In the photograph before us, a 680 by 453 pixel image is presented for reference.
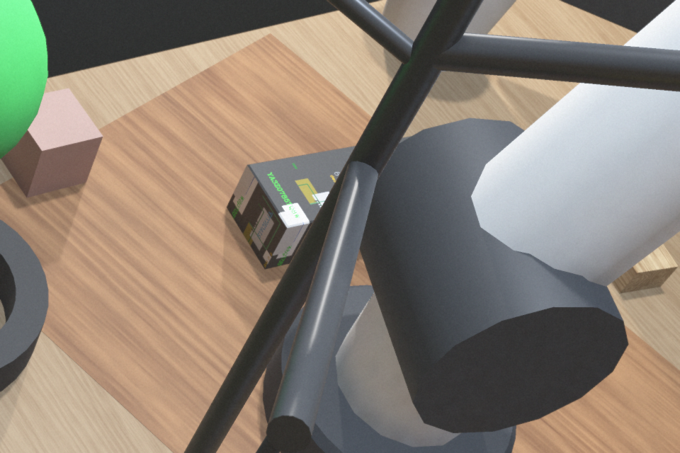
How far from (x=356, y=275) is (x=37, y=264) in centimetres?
18.9

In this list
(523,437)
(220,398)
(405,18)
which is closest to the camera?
(220,398)

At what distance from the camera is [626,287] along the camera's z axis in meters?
0.810

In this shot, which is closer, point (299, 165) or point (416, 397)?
point (416, 397)

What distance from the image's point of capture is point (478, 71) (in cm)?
31.0

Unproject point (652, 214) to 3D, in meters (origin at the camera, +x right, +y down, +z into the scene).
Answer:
(0.124, -0.005, 0.523)

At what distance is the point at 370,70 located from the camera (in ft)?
2.837

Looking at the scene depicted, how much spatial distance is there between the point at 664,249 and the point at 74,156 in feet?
1.222

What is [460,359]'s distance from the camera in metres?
0.538

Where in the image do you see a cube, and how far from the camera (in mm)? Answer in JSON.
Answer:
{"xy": [54, 146], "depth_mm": 662}

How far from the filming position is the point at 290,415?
0.781 ft

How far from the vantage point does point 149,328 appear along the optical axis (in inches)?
25.83

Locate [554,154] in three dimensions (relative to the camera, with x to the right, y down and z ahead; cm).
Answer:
(8.7, -2.9, 53.1)

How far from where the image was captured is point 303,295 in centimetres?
37.3

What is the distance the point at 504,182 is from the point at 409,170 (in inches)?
1.92

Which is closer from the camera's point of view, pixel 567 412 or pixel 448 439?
pixel 448 439

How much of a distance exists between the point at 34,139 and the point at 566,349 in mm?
286

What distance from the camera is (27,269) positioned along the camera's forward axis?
62.1 centimetres
